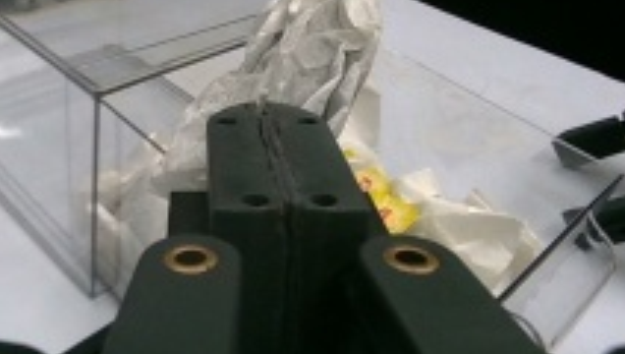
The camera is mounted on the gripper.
### From where the camera sits, does the spot at pixel (440, 225) lie nearer than the spot at pixel (390, 157)?
a. Yes b. No
a. Yes

### Figure out whether the spot at pixel (484, 57) or the spot at pixel (605, 154) is nearer the camera.
a. the spot at pixel (605, 154) b. the spot at pixel (484, 57)
a. the spot at pixel (605, 154)

### From the camera, how far is the spot at pixel (508, 4)?
a. 64.7 inches b. 39.5 inches
b. 39.5 inches

### Report the point-to-point distance between the spot at pixel (605, 154) and the spot at pixel (508, 4).
a. 6.3 inches b. 24.5 inches c. 12.4 inches d. 48.4 inches
b. 24.5 inches

